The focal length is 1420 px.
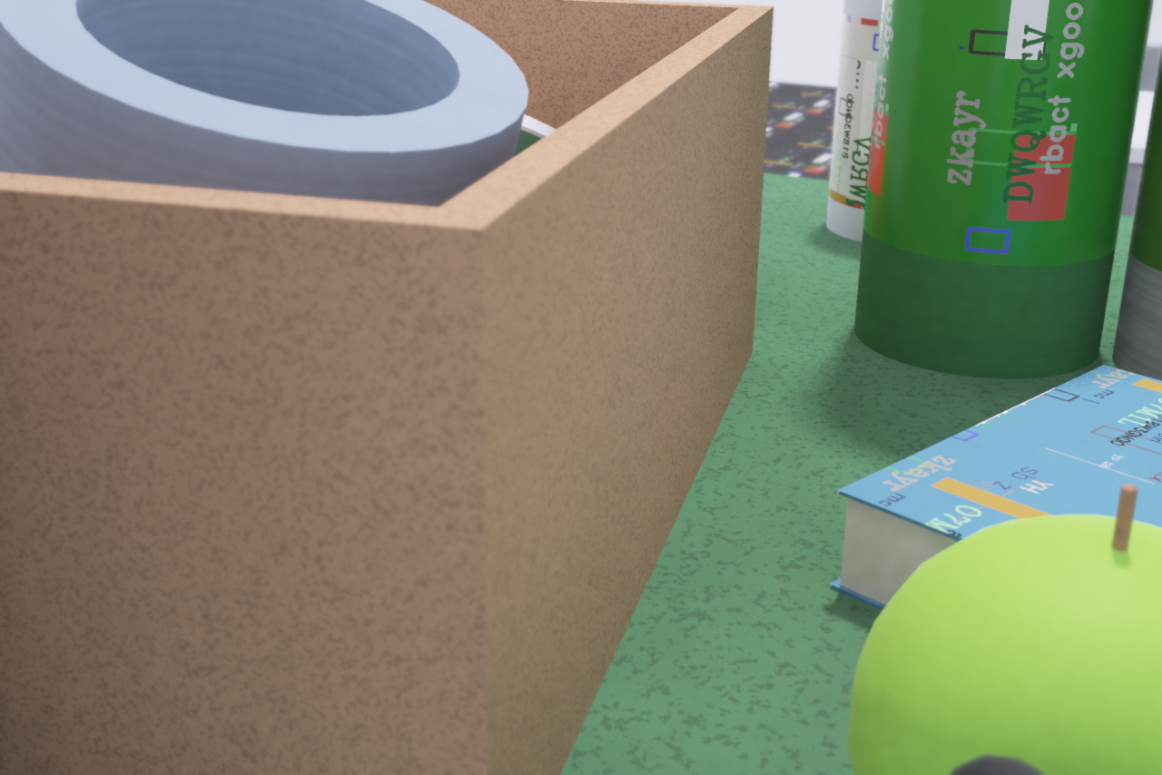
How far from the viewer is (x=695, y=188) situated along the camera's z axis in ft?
1.167

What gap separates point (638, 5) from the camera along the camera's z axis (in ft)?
1.528

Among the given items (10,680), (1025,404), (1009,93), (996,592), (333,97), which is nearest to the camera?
(996,592)

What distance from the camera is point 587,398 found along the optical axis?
10.44 inches

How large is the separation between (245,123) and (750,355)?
0.283 metres

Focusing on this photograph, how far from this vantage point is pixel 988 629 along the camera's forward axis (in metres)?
0.209

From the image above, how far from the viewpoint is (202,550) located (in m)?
0.224

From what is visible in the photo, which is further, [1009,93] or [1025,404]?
[1009,93]

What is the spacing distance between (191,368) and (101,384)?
0.016 meters

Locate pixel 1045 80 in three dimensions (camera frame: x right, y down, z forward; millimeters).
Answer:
(147, -97, 449)

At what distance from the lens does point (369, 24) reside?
1.050 ft

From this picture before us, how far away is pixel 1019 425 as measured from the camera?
0.377 m

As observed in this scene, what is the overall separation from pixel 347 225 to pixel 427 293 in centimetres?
1.5

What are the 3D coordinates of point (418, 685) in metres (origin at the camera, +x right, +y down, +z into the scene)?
(-0.026, 0.047, 0.223)

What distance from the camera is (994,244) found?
1.540 ft

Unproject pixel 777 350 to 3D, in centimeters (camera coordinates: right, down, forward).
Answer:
(7.0, -1.3, 50.9)

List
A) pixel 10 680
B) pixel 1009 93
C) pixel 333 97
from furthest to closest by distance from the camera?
1. pixel 1009 93
2. pixel 333 97
3. pixel 10 680

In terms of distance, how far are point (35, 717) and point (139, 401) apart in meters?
0.067

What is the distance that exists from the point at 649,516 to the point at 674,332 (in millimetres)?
46

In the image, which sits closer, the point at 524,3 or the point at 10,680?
the point at 10,680

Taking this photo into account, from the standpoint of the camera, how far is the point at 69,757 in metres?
0.247

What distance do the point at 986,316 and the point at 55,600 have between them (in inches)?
13.20
